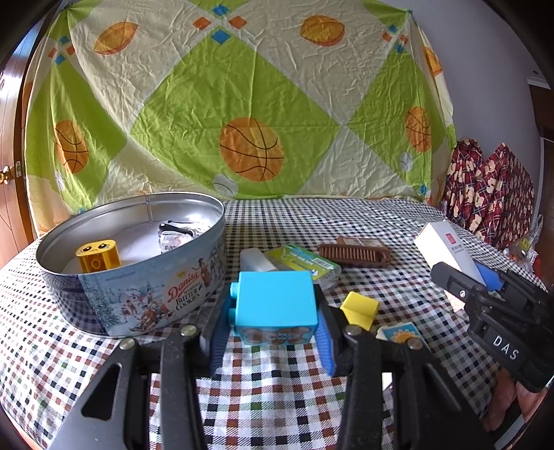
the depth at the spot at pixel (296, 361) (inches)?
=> It's 5.3 inches away.
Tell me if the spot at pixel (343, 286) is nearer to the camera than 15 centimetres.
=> No
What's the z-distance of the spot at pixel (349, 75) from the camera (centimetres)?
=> Estimated at 42.0 centimetres.
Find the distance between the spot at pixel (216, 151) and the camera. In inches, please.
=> Close to 17.9 inches.
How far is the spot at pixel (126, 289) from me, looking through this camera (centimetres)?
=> 12.6 centimetres.
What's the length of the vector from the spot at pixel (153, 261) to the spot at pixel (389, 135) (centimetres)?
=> 65.7 centimetres
